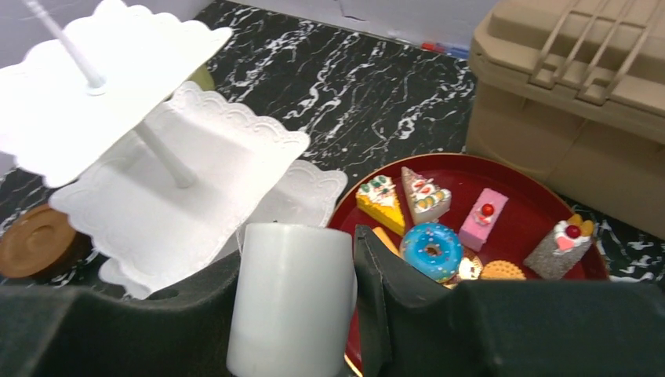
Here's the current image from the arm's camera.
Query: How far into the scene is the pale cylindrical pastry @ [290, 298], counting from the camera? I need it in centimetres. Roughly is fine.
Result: about 9 centimetres
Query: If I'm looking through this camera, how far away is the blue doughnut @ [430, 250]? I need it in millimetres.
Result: about 379 millimetres
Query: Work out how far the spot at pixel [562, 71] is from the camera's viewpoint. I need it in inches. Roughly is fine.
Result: about 11 inches
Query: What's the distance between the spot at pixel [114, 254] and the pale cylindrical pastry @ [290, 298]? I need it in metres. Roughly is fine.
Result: about 0.28 metres
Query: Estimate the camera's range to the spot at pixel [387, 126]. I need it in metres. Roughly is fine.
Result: about 0.52 metres
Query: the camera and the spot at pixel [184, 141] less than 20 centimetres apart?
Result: no
